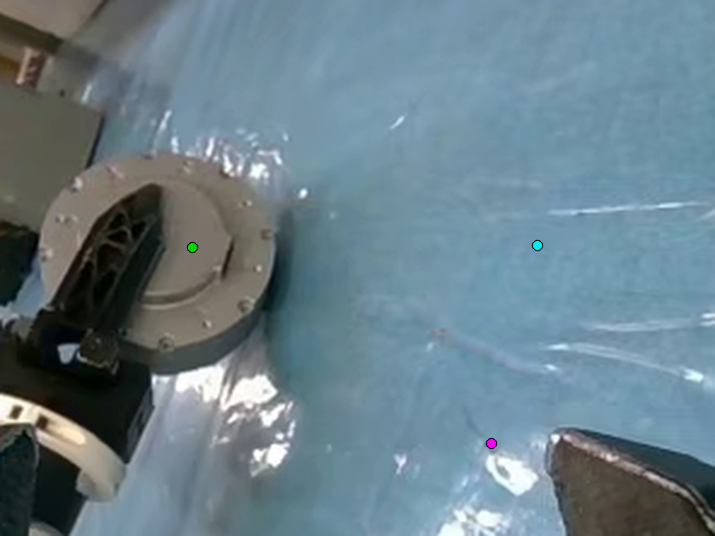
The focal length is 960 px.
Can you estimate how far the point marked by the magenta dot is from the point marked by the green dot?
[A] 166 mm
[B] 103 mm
A

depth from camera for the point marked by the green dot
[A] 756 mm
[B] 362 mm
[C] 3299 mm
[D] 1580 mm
B

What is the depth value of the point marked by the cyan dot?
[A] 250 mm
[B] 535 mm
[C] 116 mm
A

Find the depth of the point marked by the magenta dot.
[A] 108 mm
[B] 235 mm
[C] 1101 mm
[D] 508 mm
B

